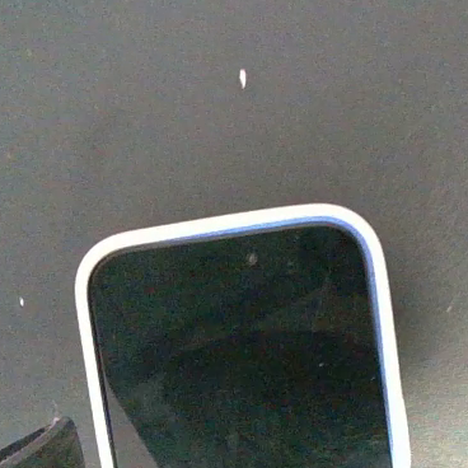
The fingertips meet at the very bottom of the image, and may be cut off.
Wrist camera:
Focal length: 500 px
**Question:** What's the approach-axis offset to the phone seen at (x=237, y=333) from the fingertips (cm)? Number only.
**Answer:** 3.1

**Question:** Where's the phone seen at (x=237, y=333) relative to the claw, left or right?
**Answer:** left

